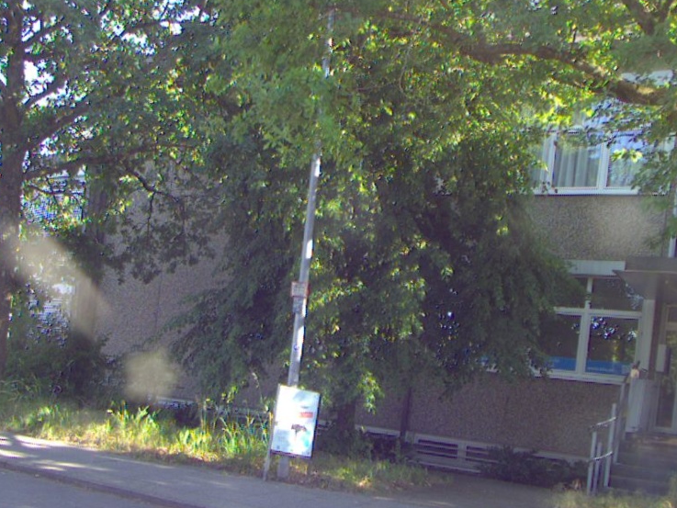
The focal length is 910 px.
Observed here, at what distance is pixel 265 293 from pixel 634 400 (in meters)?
6.50

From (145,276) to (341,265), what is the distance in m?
9.38

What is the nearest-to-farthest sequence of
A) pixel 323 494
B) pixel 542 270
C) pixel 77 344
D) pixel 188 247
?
1. pixel 323 494
2. pixel 542 270
3. pixel 77 344
4. pixel 188 247

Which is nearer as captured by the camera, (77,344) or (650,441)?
(650,441)

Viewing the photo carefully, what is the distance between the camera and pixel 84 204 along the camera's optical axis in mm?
21055

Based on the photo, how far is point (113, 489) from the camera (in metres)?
9.85

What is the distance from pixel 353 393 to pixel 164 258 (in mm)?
9914

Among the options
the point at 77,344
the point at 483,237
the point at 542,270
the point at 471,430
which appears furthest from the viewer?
the point at 471,430

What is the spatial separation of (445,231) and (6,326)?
8.08 m

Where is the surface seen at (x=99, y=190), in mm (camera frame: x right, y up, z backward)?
(-6013, 1539, -22742)

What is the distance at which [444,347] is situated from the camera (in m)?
17.0

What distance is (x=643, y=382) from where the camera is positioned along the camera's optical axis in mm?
15753

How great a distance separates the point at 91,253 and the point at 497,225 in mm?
11372

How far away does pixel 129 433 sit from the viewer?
43.9 feet

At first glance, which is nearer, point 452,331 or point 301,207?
point 301,207

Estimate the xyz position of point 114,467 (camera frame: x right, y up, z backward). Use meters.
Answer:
(-2.92, -2.65, -11.40)

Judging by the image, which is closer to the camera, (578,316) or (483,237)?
(483,237)

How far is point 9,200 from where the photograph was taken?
16324mm

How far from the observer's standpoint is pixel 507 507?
12.2 meters

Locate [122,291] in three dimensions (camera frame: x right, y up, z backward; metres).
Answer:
(-6.02, -0.99, -24.87)

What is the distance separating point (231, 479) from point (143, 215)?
47.7ft

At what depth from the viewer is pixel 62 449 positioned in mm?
12276

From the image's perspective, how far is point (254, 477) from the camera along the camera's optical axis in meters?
11.9
